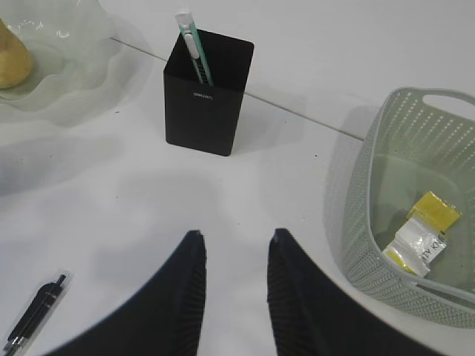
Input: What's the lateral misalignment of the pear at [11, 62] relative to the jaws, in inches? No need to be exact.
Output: I'd say 9 in left.
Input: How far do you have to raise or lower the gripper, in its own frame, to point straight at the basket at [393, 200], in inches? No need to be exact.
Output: It's 5 in down in the gripper's frame.
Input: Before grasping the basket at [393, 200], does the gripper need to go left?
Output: no
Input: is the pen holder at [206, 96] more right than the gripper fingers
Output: no
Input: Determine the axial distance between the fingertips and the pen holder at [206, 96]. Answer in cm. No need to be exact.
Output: Looks like 23 cm.
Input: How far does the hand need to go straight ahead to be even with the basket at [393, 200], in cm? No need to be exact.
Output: 24 cm forward.
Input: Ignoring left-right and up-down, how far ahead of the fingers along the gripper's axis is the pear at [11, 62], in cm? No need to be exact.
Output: 31 cm.
